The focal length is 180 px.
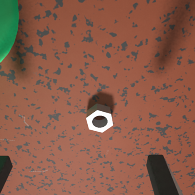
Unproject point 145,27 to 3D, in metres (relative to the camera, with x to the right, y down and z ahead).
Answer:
(0.026, -0.038, 0.099)

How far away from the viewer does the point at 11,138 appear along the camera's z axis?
136 mm

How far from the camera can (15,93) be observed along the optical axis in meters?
0.117

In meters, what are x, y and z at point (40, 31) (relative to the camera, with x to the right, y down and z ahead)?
(-0.030, -0.036, 0.098)

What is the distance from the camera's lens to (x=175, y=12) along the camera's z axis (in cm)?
9.6

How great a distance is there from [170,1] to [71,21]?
0.051 metres

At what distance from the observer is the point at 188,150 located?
0.149m

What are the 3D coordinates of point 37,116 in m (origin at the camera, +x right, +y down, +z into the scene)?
(-0.042, 0.013, 0.127)

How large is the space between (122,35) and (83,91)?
0.042 m

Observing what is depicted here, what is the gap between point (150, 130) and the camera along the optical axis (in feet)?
0.448

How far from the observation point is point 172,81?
11.6cm

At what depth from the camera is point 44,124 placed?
5.13 inches

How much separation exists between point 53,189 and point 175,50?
15.5cm

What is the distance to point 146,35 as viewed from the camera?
0.332ft

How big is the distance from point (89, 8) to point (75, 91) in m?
0.049

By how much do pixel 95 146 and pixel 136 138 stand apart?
3.2 centimetres

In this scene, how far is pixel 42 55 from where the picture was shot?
105mm

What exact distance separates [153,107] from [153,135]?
26mm
